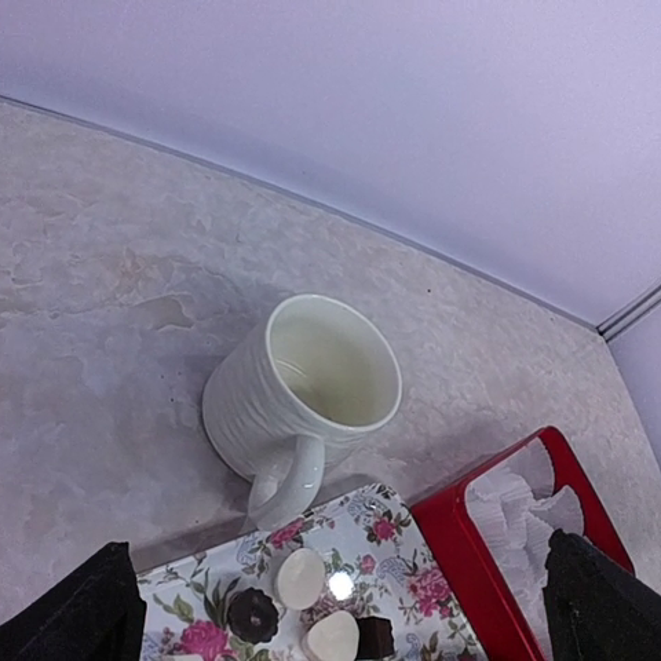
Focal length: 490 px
Q: If the photo were mistakenly rotated 180 degrees and then flipped left-to-right, which side of centre would the red box @ (464,558) be on, left or right?
A: right
Q: Sorting the image centre and the red box @ (464,558) by x ascending, which comes first, the object or the centre?
A: the centre
Q: Using the usual image convention with the origin at the top-left corner, which has a greater row index: the dark sweet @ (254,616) or the cream mug?
A: the dark sweet
Q: With y measured downward from the top of the image, whose center has the higher y number, the dark sweet or the cream mug?
A: the dark sweet
Q: If two balls were rolled at equal speed straight from the camera, one to the dark sweet and one to the cream mug, which object would be hit first, the cream mug or the dark sweet?
A: the dark sweet
